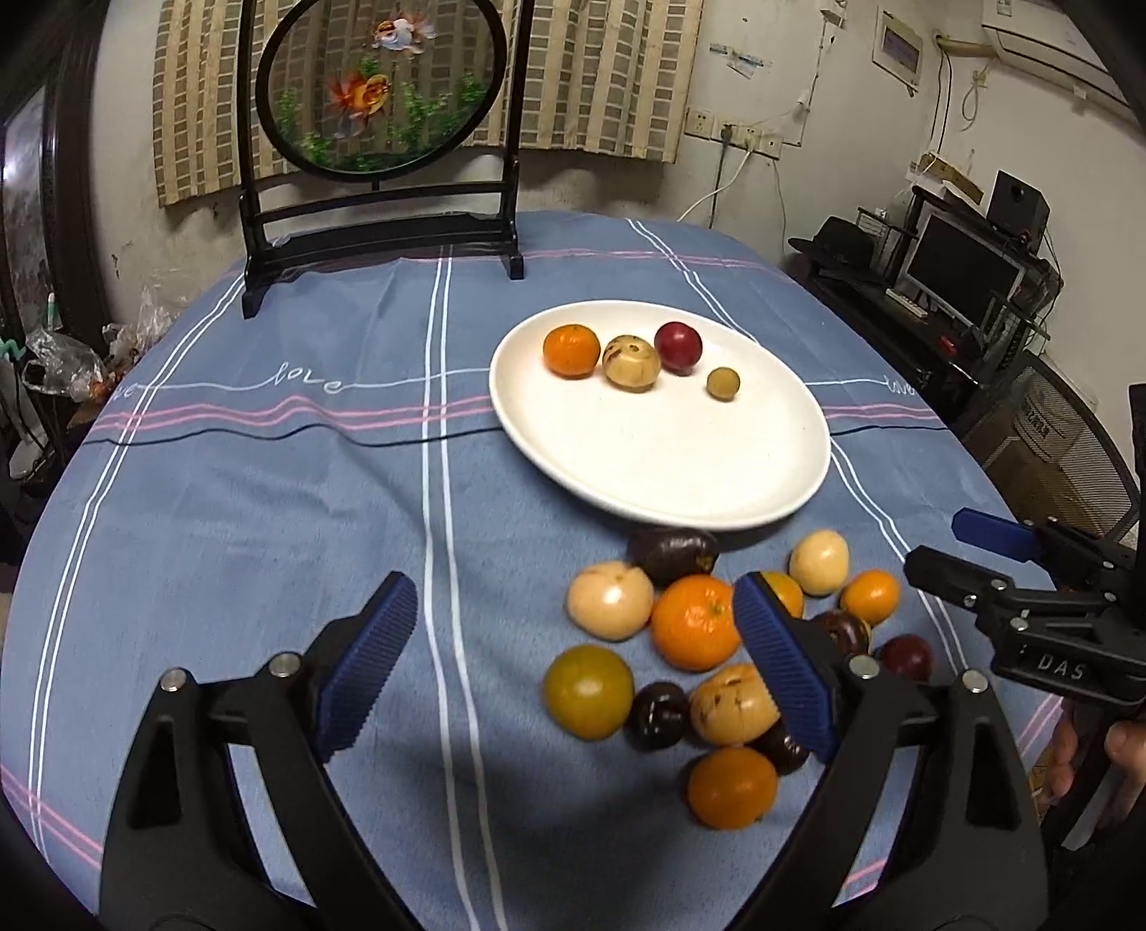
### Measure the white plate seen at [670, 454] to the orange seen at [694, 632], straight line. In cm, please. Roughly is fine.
14 cm

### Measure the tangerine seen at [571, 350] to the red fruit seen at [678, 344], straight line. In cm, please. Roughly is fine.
9 cm

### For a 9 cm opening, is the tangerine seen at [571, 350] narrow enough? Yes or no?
Yes

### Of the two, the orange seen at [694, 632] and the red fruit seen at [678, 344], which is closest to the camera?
The orange

